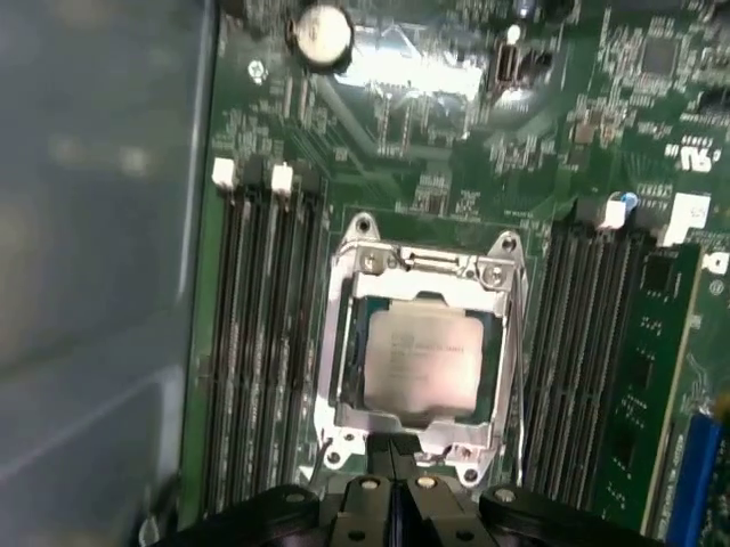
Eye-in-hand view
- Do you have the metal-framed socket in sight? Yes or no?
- Yes
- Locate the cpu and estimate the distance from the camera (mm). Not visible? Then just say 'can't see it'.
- (422, 362), 174 millimetres
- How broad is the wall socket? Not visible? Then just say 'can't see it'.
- can't see it
